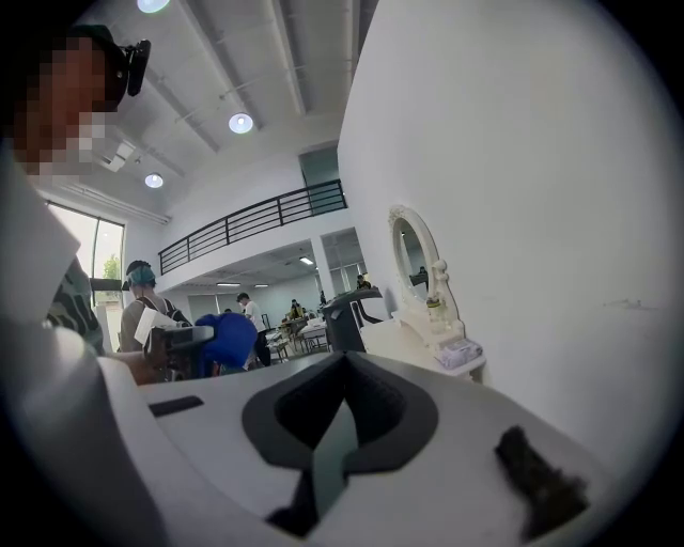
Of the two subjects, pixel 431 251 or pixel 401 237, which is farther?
pixel 401 237

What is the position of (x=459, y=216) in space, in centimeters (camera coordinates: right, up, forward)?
(44.1, 21.3, 52.1)

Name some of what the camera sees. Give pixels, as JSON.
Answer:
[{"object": "mirror", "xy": [408, 255]}]

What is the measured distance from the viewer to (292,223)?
136.38 inches

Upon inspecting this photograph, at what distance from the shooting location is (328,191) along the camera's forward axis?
3570mm

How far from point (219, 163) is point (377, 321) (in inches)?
218.91

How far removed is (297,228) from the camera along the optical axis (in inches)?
135.95

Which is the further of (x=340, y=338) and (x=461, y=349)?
(x=340, y=338)

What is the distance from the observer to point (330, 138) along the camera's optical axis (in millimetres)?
3500

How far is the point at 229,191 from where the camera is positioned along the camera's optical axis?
3.517m

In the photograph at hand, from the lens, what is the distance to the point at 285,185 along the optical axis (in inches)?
141.73

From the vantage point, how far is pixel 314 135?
11.384 ft

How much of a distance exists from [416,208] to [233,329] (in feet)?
3.116

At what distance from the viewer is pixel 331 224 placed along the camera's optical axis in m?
3.414

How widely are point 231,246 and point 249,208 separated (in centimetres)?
104.0

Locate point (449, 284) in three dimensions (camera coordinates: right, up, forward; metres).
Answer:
(0.508, -0.060, 0.691)

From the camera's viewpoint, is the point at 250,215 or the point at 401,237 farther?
the point at 250,215

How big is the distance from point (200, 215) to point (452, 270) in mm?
5551
